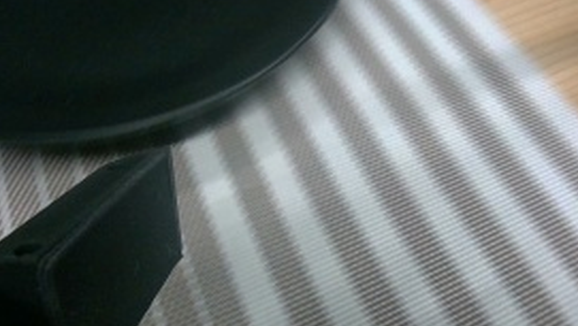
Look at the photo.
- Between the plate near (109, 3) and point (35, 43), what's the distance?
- Approximately 3 cm
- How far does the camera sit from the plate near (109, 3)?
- Approximately 21 cm
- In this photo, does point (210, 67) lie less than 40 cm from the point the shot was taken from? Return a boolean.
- True
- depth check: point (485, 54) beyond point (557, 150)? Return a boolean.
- True
